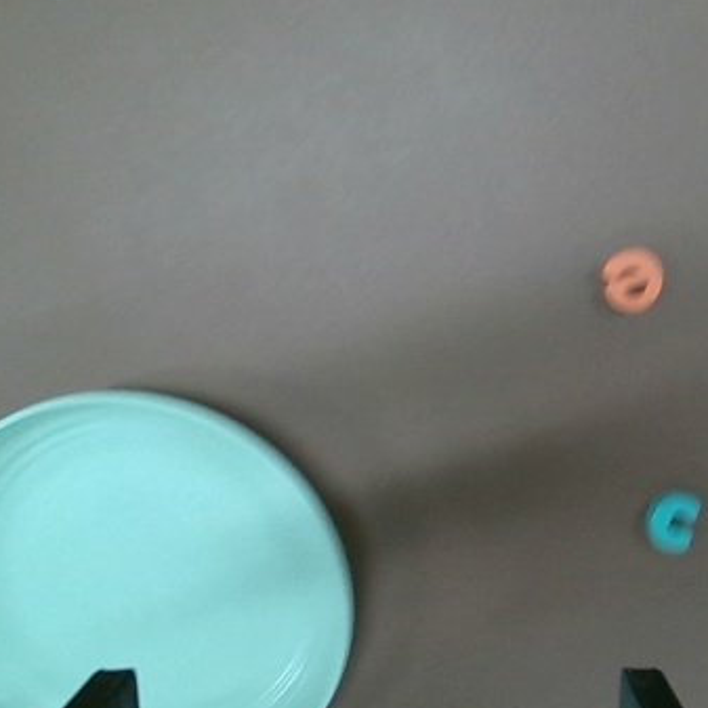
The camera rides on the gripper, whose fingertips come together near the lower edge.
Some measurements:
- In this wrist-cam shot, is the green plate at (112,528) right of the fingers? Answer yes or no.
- No.
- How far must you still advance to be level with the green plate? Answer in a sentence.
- The approach-axis offset between the TCP and the green plate is 20.7 centimetres.
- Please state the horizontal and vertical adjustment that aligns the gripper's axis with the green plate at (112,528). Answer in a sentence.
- To center the green plate at (112,528) on the tool axis, the gripper moves 13.7 centimetres to the left and 2.5 centimetres down.
